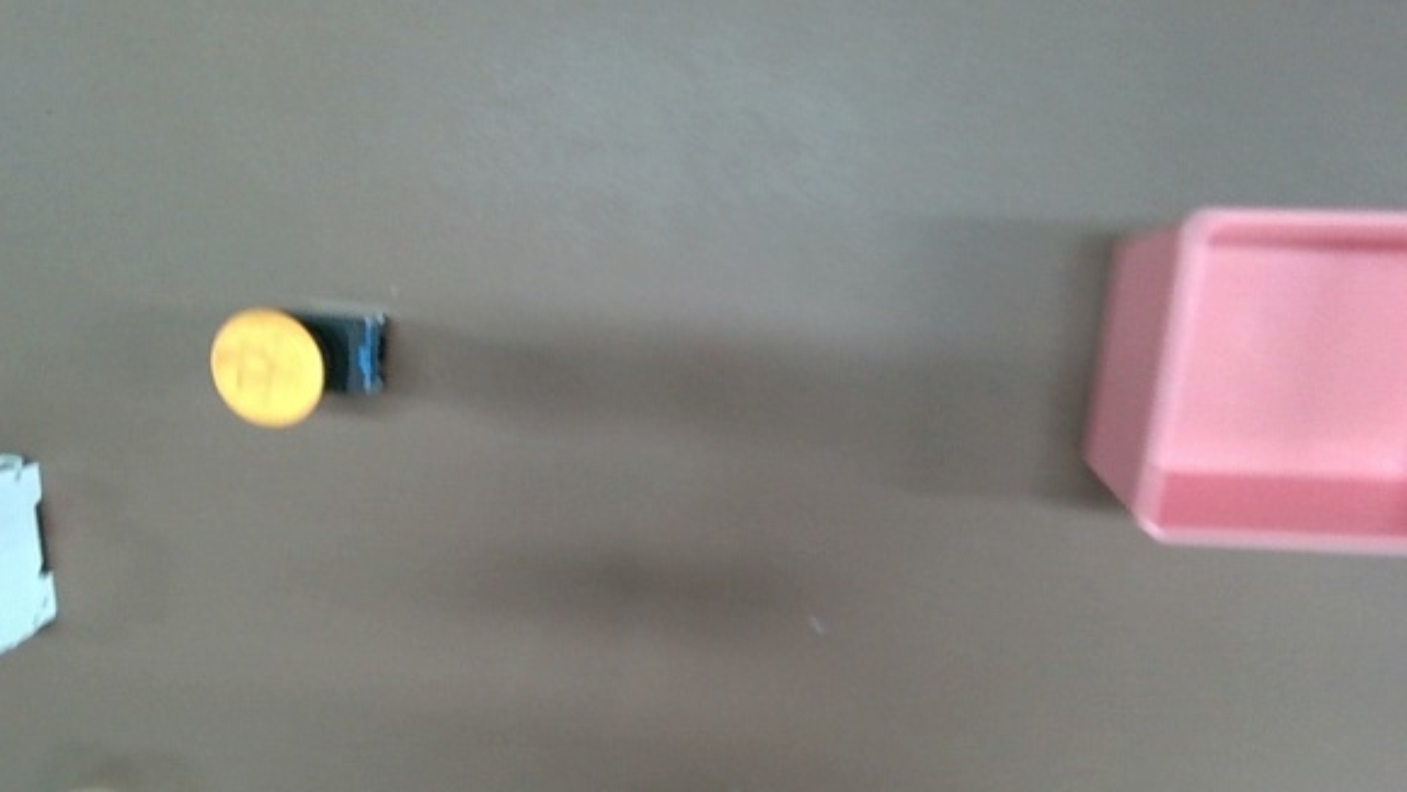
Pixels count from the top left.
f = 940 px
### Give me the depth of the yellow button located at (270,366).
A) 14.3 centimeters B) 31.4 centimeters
B)

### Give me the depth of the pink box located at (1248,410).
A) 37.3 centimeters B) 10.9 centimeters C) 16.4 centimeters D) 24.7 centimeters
A)

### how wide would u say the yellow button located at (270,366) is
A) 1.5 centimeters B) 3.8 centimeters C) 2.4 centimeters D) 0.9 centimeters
B)

